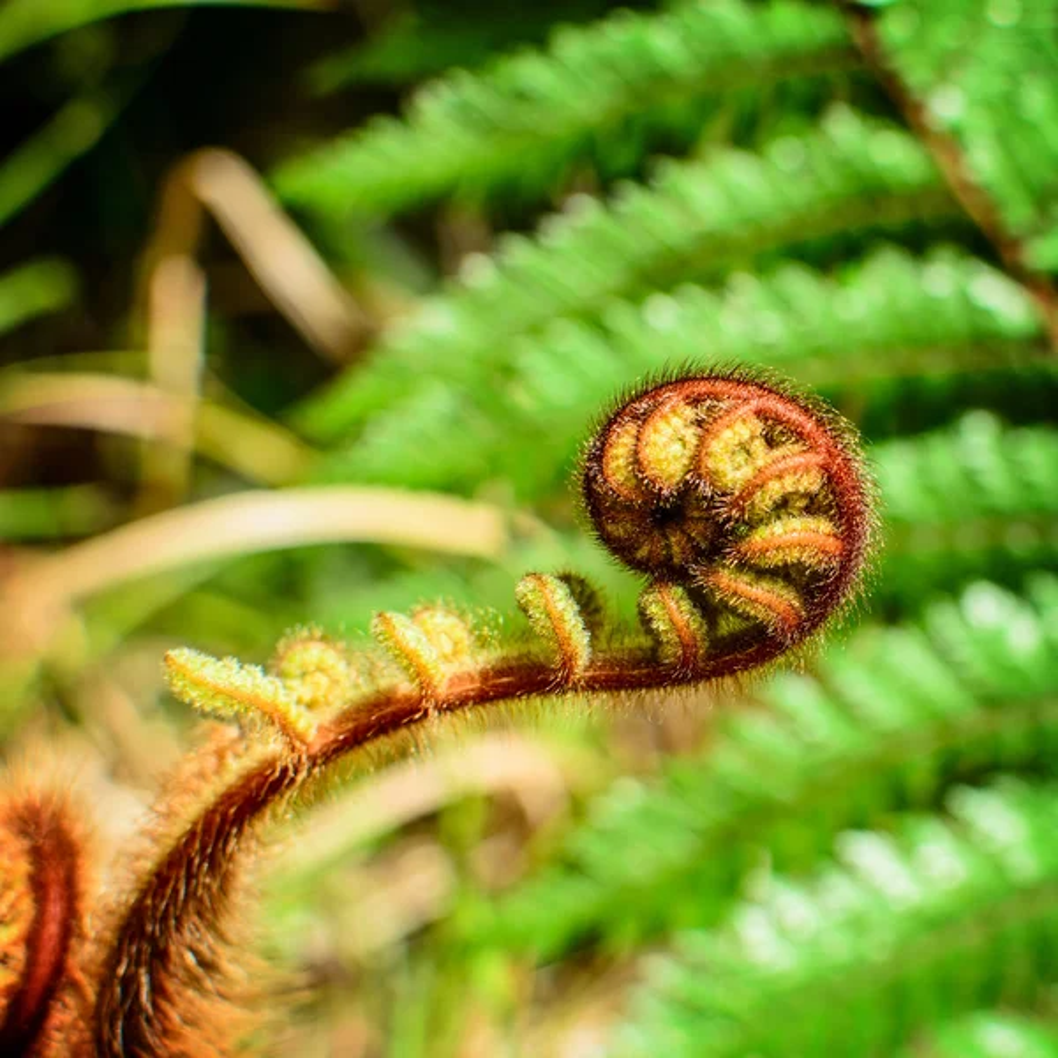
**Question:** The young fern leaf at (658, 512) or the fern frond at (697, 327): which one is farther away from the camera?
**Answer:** fern frond

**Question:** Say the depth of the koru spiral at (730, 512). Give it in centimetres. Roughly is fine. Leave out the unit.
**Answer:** 25

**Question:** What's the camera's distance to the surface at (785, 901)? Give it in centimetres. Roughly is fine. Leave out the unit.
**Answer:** 37

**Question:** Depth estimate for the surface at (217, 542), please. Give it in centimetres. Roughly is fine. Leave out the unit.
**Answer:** 50

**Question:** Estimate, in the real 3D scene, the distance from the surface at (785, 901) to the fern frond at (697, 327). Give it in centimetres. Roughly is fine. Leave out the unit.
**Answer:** 13

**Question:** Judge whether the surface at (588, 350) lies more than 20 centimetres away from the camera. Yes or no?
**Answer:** Yes.

